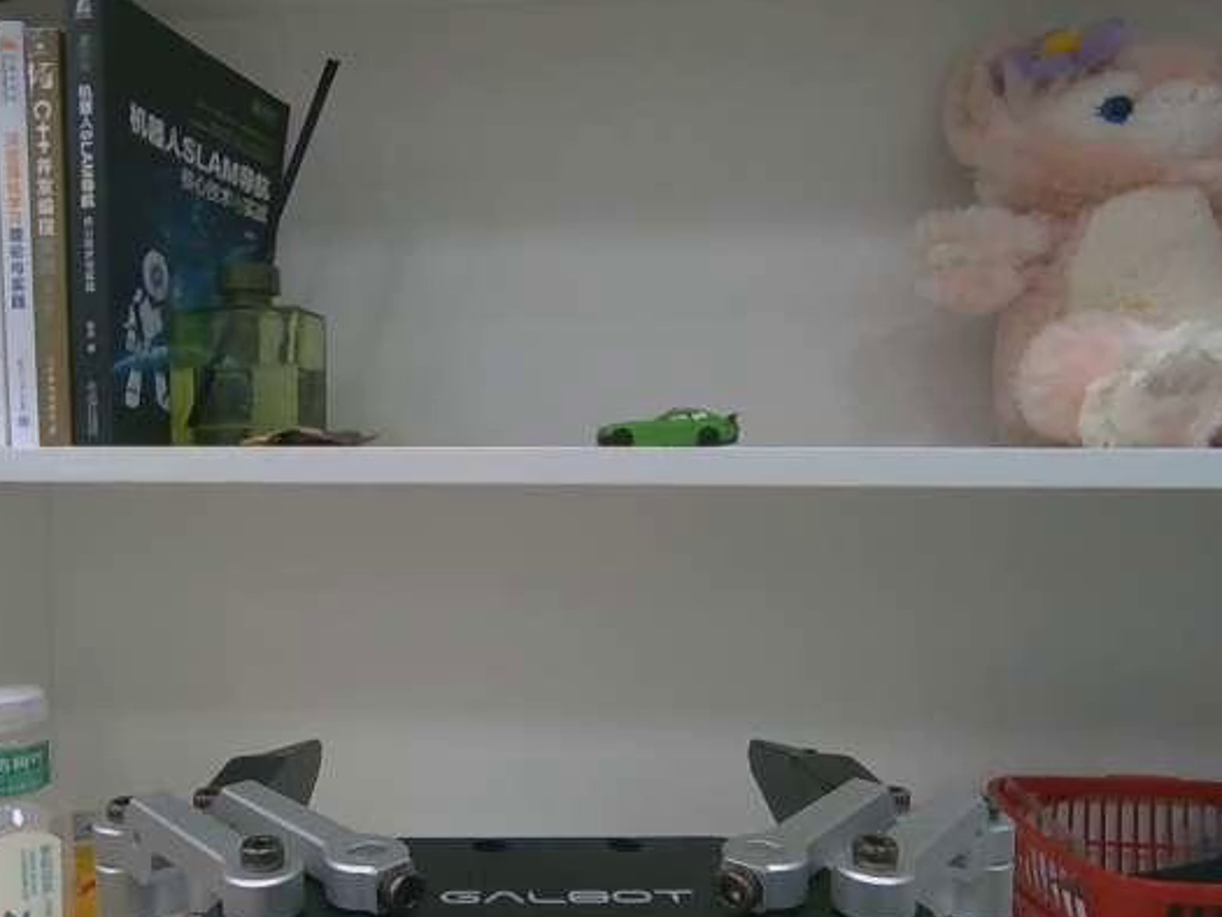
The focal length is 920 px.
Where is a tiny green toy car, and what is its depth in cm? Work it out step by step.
Location: (685, 424)
Edges: (601, 428), (739, 428)
Size in the image = 739 - 601 = 138 px
Real size ≈ 7.9 cm
Depth = focal length × real size / size in the image = 920 × 7.9 / 138 = 52.7 cm
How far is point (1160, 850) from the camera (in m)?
0.640
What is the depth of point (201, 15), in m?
0.670
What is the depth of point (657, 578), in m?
0.683
